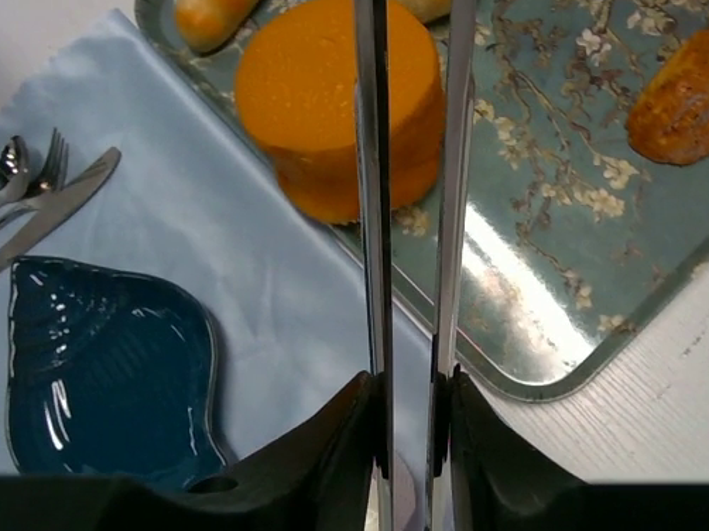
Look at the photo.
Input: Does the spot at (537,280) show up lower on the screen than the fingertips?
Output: no
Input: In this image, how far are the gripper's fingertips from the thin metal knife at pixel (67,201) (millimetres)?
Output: 398
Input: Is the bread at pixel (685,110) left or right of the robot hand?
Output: right
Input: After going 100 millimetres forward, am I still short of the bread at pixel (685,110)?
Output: yes
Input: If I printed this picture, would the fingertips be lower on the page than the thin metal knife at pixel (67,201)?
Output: yes
